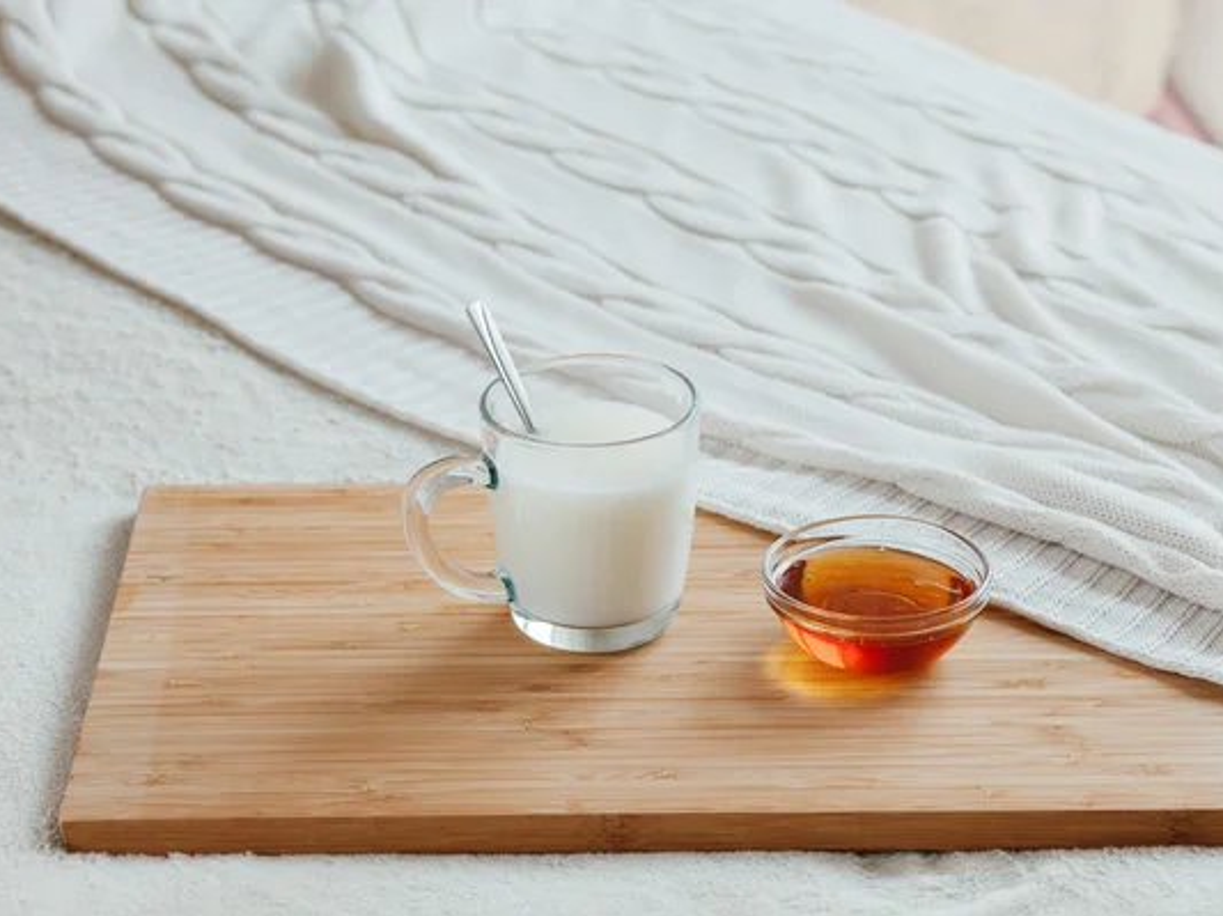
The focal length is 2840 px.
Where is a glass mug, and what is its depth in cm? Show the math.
Position in the image: (577, 501)
Edges: (526, 634), (634, 359)
Apparent size = √((634 - 526)² + (634 - 359)²) = 295 px
Real size ≈ 11.0 cm
Depth = focal length × real size / apparent size = 2840 × 11.0 / 295 = 105.9 cm
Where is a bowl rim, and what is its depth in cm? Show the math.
Position in the image: (866, 620)
Edges: (762, 579), (990, 593)
Apparent size = √((990 - 762)² + (593 - 579)²) = 228 px
Real size ≈ 8.3 cm
Depth = focal length × real size / apparent size = 2840 × 8.3 / 228 = 103.4 cm
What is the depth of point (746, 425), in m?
1.23
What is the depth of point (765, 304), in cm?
135.7
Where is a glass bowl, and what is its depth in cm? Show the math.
Position in the image: (875, 591)
Edges: (765, 586), (987, 593)
Apparent size = √((987 - 765)² + (593 - 586)²) = 222 px
Real size ≈ 8.4 cm
Depth = focal length × real size / apparent size = 2840 × 8.4 / 222 = 107.5 cm
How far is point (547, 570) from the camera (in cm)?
105.2
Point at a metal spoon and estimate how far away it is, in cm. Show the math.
Position in the image: (501, 361)
Edges: (473, 301), (533, 432)
Apparent size = √((533 - 473)² + (432 - 301)²) = 144 px
Real size ≈ 5.3 cm
Depth = focal length × real size / apparent size = 2840 × 5.3 / 144 = 104.5 cm
